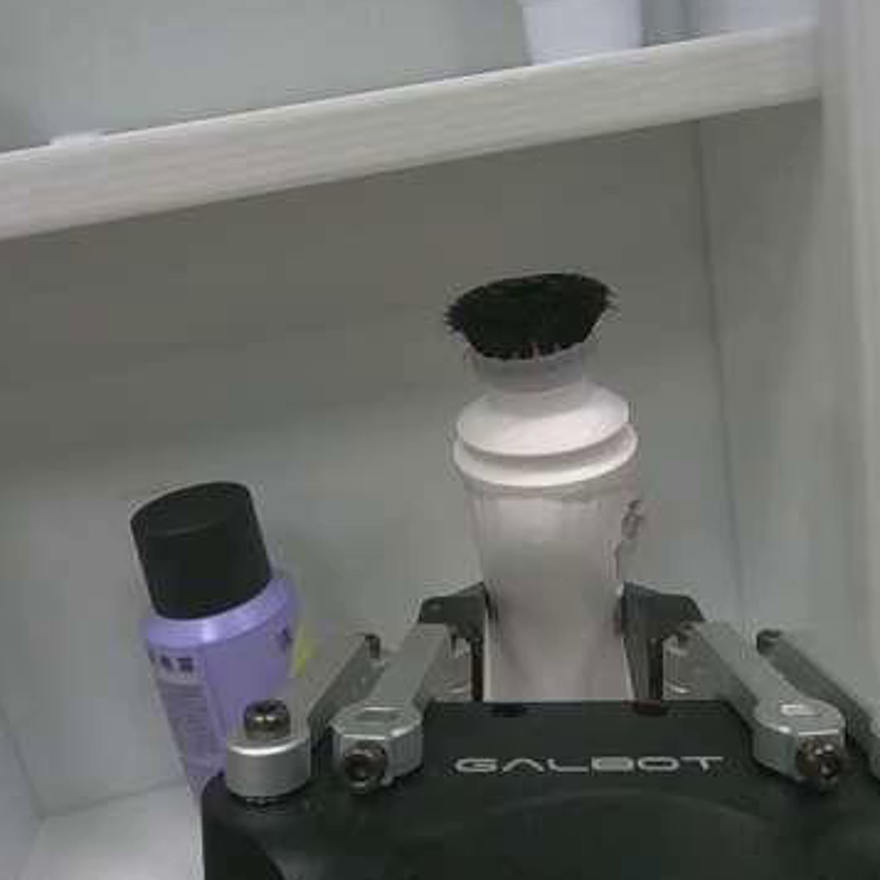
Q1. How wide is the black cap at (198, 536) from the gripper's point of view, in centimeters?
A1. 3.0

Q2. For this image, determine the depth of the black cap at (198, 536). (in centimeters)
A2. 24.9

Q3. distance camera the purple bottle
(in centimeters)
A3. 25.3

